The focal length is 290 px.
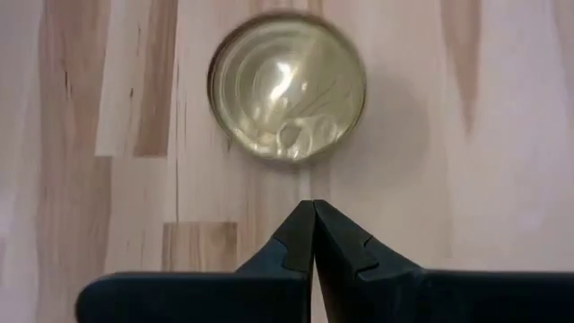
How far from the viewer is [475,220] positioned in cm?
18.1

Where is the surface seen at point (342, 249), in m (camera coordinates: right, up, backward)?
(0.012, -0.020, -0.068)

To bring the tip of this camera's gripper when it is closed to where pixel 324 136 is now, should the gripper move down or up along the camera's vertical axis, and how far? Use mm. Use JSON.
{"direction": "up", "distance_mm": 36}

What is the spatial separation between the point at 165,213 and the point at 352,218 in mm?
114

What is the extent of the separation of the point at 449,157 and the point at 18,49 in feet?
0.939

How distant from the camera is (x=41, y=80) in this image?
0.183 m

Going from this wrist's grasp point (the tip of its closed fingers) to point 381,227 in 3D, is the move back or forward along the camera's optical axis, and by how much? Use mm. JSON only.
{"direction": "forward", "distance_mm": 69}

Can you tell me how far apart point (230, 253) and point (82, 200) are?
94 millimetres

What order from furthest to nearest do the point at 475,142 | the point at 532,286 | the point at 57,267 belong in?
1. the point at 475,142
2. the point at 57,267
3. the point at 532,286

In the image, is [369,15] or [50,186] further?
[369,15]

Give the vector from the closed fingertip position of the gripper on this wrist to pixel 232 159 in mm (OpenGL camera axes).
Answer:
(-45, 22, -71)

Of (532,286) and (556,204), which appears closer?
(532,286)

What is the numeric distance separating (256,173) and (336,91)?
0.074 meters

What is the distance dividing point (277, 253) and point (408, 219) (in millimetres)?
139

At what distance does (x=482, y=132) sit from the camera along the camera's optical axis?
7.46 inches

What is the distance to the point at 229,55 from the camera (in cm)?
18.9

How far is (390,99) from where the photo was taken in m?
0.190

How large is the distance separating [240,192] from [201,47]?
0.326 ft

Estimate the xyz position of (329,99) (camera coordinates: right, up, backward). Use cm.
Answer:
(2.6, 4.2, -18.8)

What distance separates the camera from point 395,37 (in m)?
0.197

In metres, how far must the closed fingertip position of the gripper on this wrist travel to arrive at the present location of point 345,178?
0.077

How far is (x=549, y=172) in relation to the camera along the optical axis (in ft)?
0.615

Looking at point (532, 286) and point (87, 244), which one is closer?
point (532, 286)

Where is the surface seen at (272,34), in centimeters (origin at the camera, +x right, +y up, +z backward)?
(-1.1, 8.6, -19.3)

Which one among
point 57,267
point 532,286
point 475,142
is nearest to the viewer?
point 532,286

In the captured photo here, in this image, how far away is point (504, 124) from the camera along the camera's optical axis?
0.627ft

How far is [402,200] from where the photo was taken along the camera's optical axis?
0.594 ft
